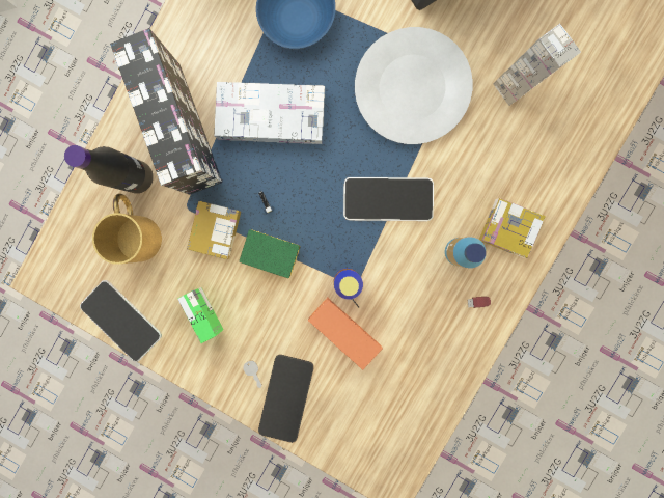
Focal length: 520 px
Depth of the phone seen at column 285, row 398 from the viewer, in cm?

92.3cm

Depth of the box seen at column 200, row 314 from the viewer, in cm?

86.2cm

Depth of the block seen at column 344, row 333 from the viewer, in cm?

90.0cm

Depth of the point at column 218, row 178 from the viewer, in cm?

89.1cm

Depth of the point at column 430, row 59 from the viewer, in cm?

92.1cm

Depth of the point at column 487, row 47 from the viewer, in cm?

92.5cm

